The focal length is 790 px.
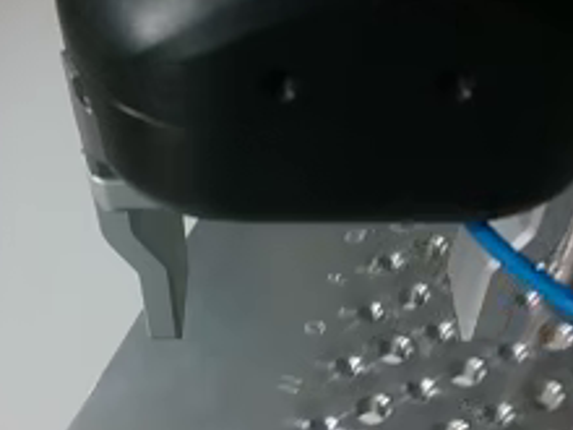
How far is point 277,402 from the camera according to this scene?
0.677 feet

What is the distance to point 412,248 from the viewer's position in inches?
9.56

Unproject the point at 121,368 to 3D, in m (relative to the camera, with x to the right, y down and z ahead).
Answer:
(-0.046, 0.042, 0.214)

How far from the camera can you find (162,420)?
0.203 meters

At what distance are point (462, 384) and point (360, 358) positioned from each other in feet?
0.091

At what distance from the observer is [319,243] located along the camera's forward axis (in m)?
0.245

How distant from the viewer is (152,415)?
20.4cm

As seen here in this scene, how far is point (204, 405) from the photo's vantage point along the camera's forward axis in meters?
0.206

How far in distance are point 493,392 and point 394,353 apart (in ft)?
0.091

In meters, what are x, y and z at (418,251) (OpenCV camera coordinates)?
(0.040, 0.011, 0.242)

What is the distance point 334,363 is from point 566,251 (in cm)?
7.0

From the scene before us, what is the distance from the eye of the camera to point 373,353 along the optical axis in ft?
0.712

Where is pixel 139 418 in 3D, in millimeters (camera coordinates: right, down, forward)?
(-39, 53, 204)

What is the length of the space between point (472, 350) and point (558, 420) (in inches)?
1.12

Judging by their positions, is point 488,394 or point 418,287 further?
point 418,287

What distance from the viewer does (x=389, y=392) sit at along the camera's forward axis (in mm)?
208

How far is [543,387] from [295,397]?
0.066 m

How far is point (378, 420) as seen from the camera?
0.202 meters
